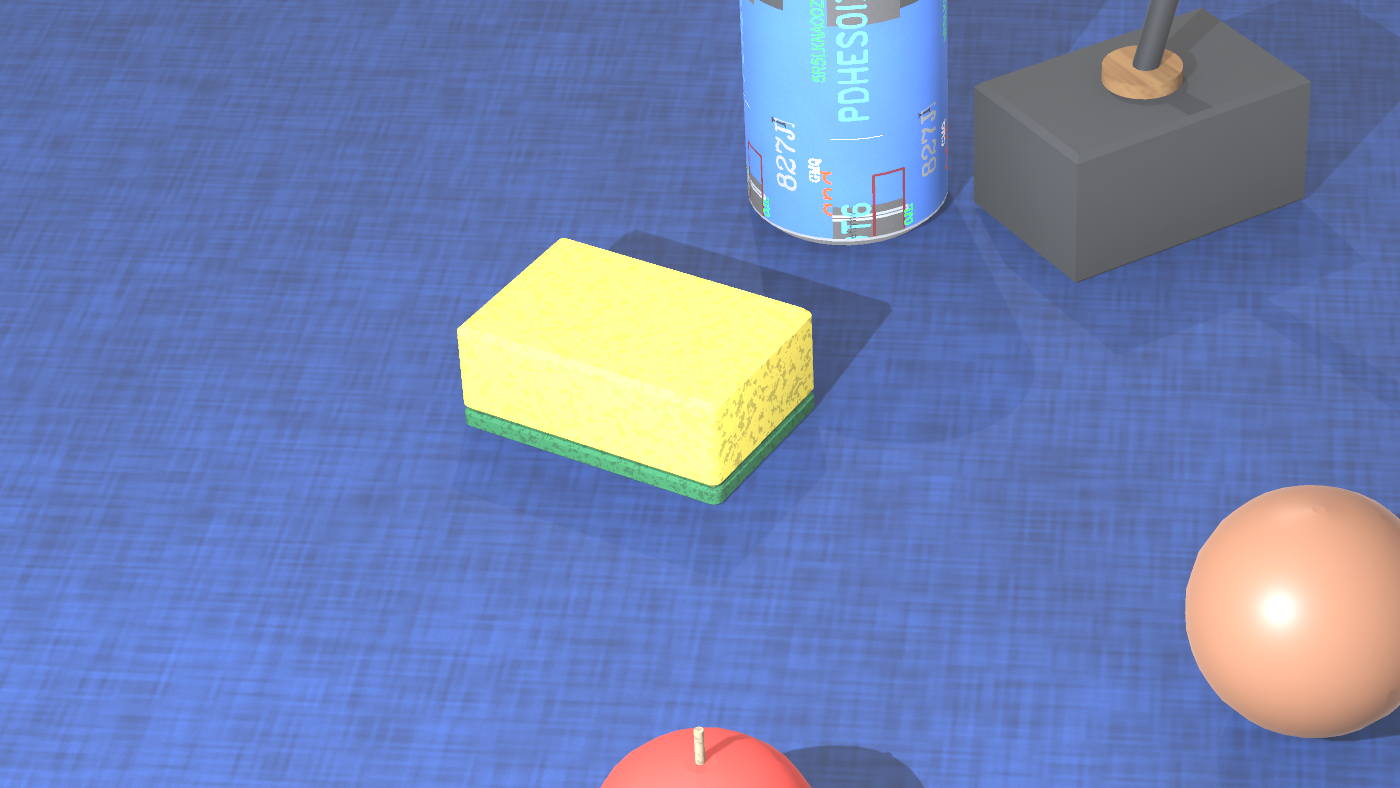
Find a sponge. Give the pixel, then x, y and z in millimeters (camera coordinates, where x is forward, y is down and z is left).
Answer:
(638,369), at (1067, -7, 18)

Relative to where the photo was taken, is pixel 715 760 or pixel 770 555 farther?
pixel 770 555

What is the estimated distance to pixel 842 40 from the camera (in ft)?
3.728

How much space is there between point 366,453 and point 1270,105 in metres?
0.309

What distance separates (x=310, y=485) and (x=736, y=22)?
0.301 metres

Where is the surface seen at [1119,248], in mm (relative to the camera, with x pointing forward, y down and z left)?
(1160, -46, -133)

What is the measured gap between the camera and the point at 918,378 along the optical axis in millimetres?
1121

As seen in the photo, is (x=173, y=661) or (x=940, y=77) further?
(x=940, y=77)

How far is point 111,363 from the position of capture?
1147mm

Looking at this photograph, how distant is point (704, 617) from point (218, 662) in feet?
0.448

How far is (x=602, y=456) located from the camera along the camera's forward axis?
108.5 centimetres

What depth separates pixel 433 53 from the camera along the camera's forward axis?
1.300 metres

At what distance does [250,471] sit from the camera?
109.6 cm

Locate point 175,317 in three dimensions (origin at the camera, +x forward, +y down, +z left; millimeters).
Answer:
(1167, -24, 167)

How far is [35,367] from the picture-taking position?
3.764 ft

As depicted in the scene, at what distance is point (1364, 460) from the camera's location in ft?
3.530

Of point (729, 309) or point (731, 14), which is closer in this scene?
point (729, 309)

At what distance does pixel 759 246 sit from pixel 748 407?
12.8 centimetres
